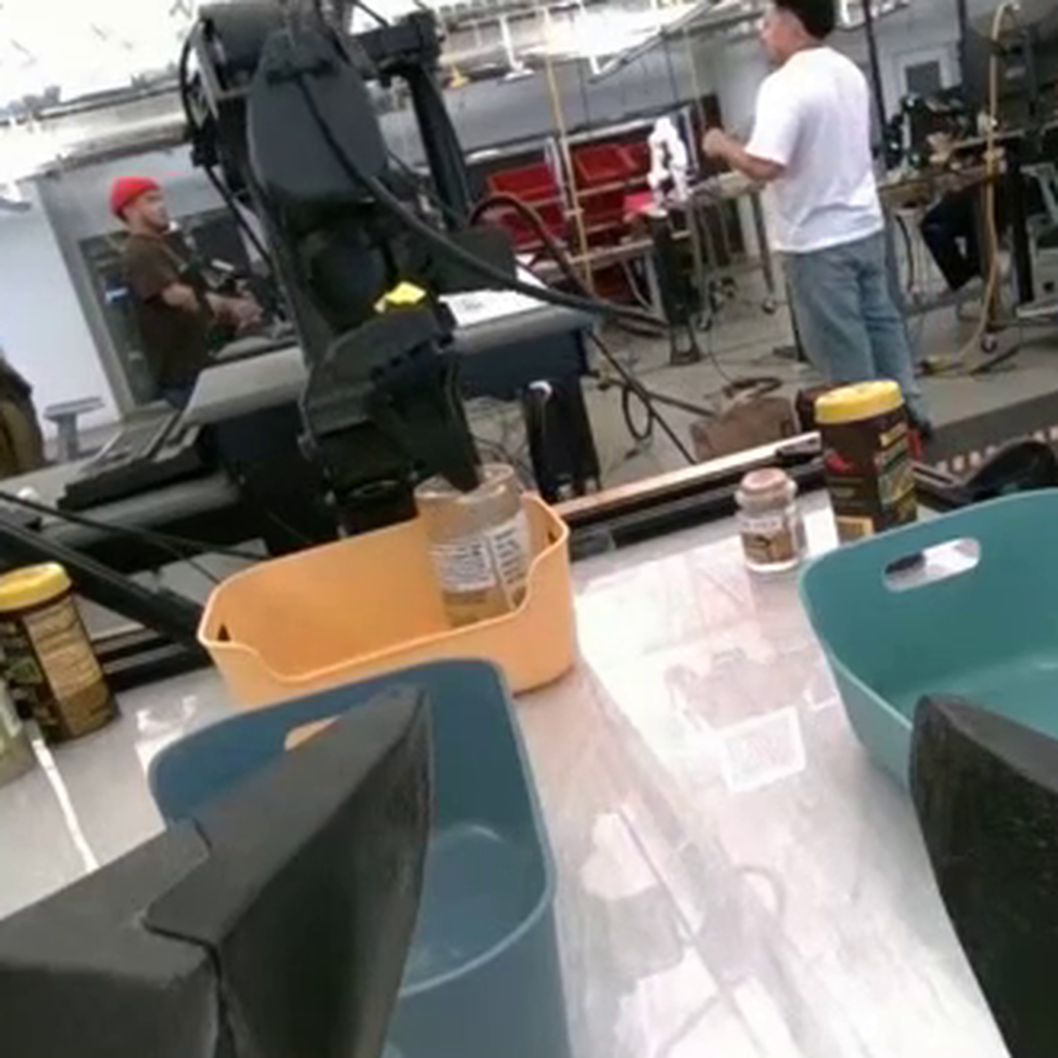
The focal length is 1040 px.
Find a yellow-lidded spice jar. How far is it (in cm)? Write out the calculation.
Position in the image: (65, 697)
Endpoints: (16, 573), (77, 735)
Apparent span = sqrt((77 - 16)^2 + (735 - 573)^2) = 173 px
True span ≈ 11.1 cm
Distance from the camera = focal length * true span / apparent span = 1040 * 11.1 / 173 = 66.7 cm
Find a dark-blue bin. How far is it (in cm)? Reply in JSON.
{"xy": [479, 1030], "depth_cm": 27.3}
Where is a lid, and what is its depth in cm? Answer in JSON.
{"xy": [36, 581], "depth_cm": 65.7}
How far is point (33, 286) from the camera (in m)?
3.885
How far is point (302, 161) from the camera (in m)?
0.493
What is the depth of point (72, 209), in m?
3.896
